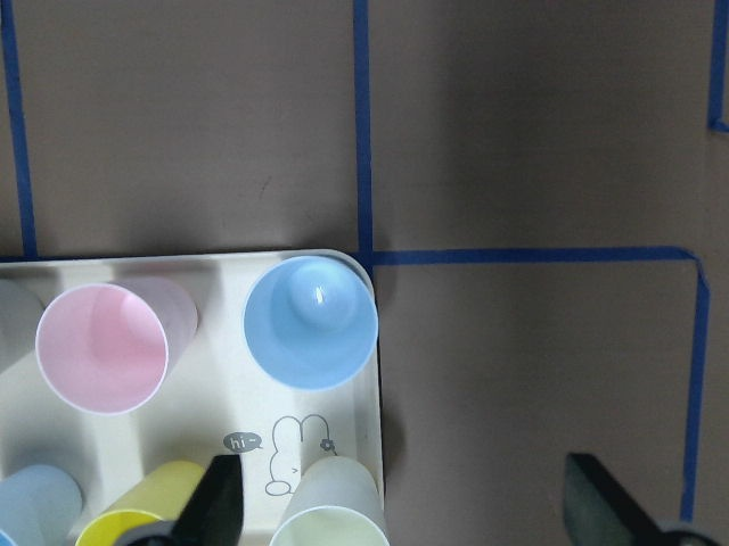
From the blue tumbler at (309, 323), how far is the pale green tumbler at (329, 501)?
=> approx 12.0 cm
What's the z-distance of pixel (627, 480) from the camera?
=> Close to 39.8 cm.
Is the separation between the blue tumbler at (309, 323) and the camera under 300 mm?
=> no
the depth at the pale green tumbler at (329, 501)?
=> I'd estimate 32.2 cm.
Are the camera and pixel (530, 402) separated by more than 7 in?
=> yes
